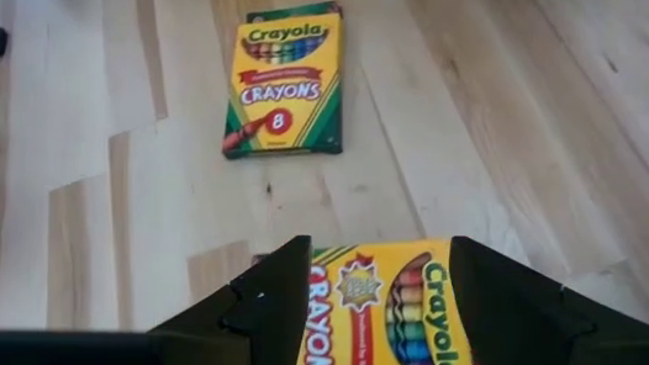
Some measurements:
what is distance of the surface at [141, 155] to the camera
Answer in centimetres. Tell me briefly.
Estimated at 26.5 cm.
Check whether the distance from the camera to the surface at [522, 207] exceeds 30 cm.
No.
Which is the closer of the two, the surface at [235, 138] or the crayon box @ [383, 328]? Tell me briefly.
The crayon box @ [383, 328].
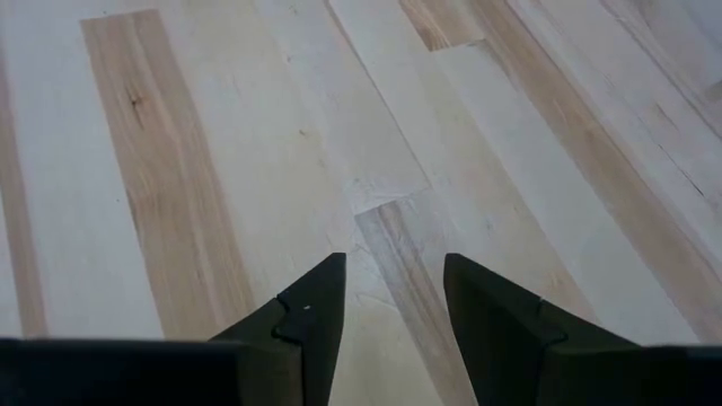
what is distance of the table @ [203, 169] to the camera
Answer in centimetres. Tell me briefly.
Estimated at 17.0 cm.
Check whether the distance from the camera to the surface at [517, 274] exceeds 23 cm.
No.
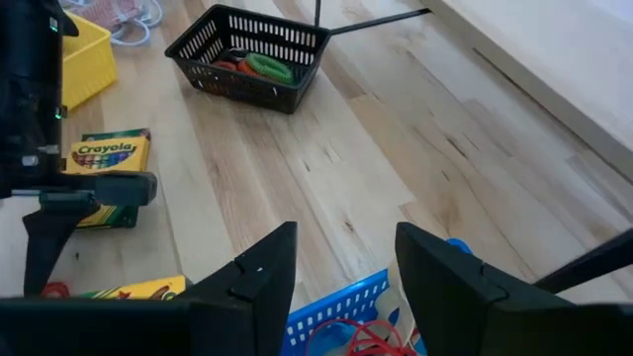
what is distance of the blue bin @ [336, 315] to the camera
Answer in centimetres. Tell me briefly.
Estimated at 21.9 cm.
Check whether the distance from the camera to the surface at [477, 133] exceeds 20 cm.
Yes.
